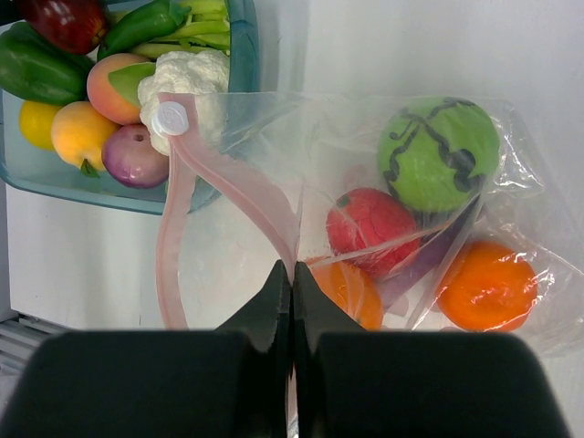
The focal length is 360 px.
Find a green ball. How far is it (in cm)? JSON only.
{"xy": [438, 155], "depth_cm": 24.7}
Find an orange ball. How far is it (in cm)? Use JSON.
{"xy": [488, 285], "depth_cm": 26.6}
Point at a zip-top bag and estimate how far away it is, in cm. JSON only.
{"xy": [365, 128], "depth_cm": 34.4}
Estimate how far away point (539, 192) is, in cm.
29.5
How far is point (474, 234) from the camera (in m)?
0.295
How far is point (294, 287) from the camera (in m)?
0.113
